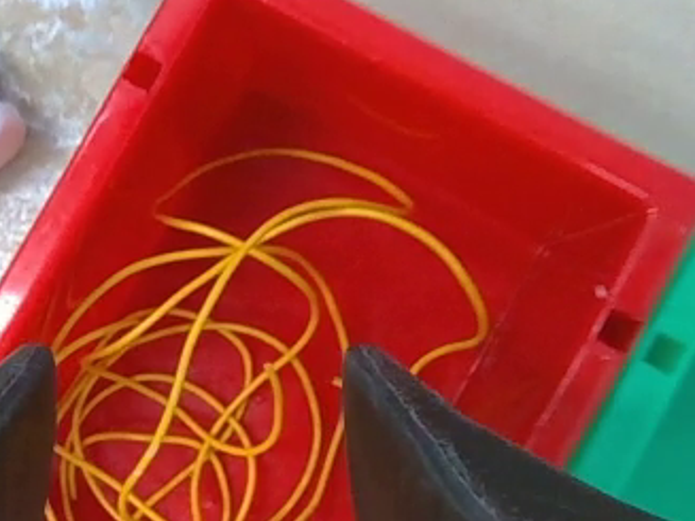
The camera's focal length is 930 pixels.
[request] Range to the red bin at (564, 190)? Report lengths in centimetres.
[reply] 21.5 centimetres.
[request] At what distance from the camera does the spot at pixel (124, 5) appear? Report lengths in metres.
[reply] 0.274 metres.
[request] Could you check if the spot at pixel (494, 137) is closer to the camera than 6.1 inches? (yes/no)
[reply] No.
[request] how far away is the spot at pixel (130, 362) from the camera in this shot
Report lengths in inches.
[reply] 10.3 inches.
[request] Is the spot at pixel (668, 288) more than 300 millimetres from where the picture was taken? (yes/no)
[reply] No.
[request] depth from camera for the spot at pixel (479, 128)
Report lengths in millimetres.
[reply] 204 millimetres.
